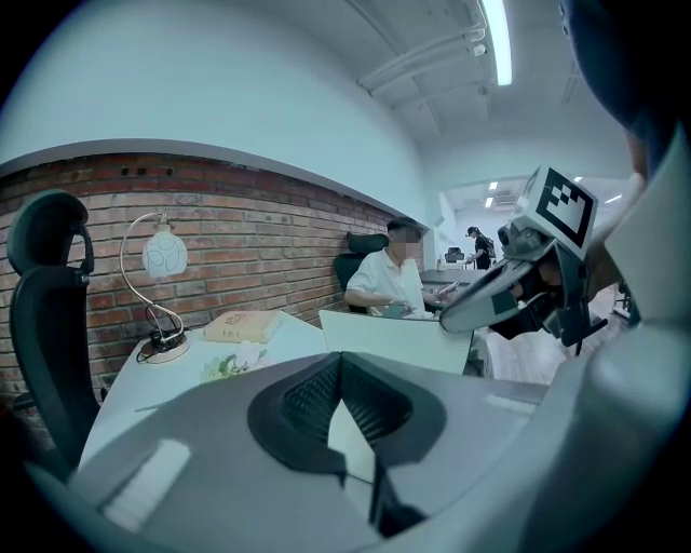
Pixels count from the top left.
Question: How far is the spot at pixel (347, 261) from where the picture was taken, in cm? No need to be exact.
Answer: 104 cm

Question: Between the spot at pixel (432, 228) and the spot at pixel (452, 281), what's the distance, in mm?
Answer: 1698 mm

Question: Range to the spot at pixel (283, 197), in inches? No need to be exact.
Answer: 31 in

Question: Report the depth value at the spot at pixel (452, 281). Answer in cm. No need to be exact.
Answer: 119 cm

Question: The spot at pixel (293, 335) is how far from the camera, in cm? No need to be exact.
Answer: 48 cm

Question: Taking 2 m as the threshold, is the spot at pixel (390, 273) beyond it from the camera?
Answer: No

